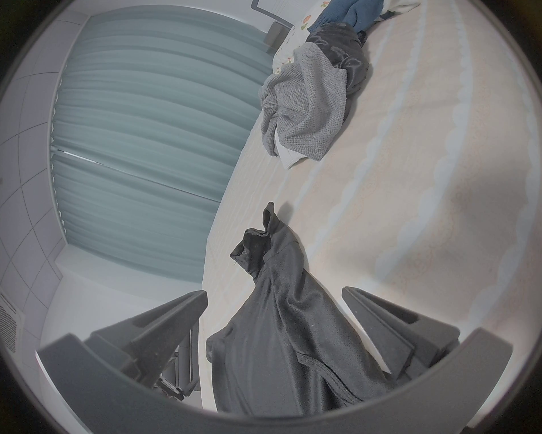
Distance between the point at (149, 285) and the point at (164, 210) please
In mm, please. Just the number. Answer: 1366
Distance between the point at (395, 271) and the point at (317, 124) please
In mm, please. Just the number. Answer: 188
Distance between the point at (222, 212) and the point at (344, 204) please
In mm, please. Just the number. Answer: 888
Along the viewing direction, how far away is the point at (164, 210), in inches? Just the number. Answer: 56.2
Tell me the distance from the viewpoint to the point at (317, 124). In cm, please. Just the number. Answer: 17.2
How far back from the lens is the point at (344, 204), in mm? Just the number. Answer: 150
